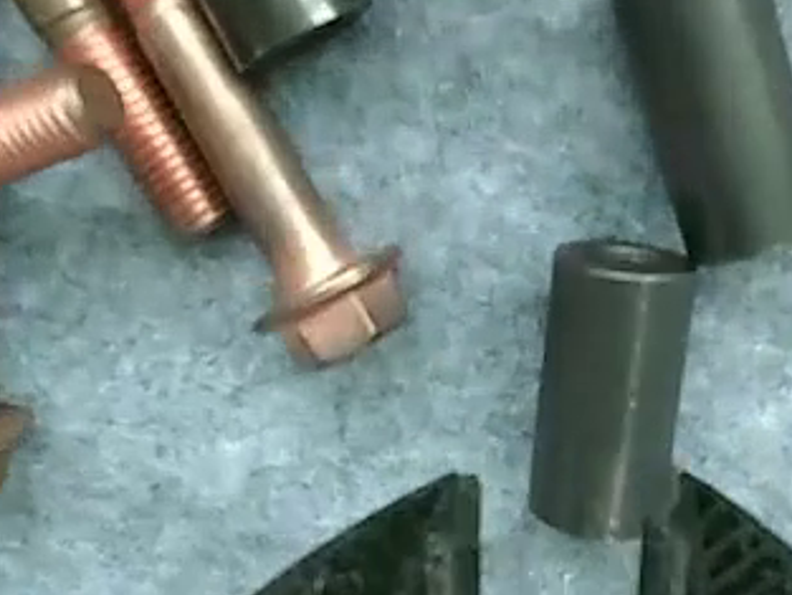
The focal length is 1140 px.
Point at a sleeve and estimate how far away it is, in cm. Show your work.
Location: (611, 386)
Endpoints: (596, 539), (626, 241)
Size in pixels = √((626 - 596)² + (539 - 241)²) = 300 px
Actual size ≈ 3.6 cm
Distance = focal length · actual size / size in pixels = 1140 · 3.6 / 300 = 13.7 cm
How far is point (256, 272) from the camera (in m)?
0.149
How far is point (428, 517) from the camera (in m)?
0.118
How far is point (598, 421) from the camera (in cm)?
13.5
